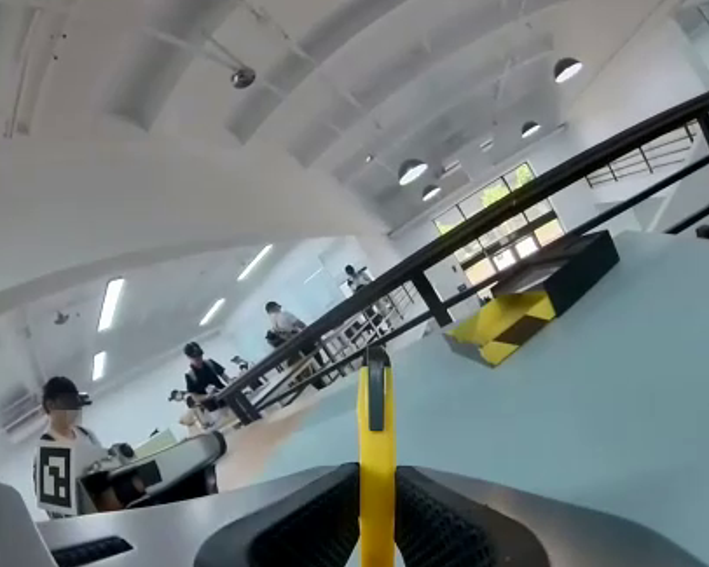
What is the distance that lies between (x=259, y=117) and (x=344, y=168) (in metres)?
1.958

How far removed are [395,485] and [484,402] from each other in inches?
13.18

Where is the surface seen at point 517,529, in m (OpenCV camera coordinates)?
(0.041, 0.061, 0.042)

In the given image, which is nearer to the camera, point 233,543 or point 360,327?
point 233,543

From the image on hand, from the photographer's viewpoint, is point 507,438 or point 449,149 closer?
point 507,438

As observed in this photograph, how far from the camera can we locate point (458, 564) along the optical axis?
4.5 cm

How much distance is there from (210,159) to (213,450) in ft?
10.974

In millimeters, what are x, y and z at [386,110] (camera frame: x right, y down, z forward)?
(467, -2804, 4015)

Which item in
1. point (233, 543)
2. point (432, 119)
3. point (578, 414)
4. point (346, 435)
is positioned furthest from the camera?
point (432, 119)

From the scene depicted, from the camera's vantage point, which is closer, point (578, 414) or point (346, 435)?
point (578, 414)

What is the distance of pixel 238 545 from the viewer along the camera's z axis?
0.137 ft

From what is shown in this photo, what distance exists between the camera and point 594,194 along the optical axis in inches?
176.27

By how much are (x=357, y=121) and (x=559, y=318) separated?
4.472 m

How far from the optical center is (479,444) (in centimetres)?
27.7

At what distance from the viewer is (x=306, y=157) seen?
4.268m

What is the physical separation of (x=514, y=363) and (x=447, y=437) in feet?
0.570

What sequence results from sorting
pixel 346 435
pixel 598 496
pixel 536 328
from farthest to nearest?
1. pixel 346 435
2. pixel 536 328
3. pixel 598 496

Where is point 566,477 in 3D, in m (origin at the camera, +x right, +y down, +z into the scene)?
(0.198, 0.173, 0.158)

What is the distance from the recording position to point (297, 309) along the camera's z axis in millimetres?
5415

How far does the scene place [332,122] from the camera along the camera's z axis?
151.99 inches

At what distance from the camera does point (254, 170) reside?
3.297 m

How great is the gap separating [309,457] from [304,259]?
5.215 metres

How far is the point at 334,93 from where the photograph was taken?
3389 mm
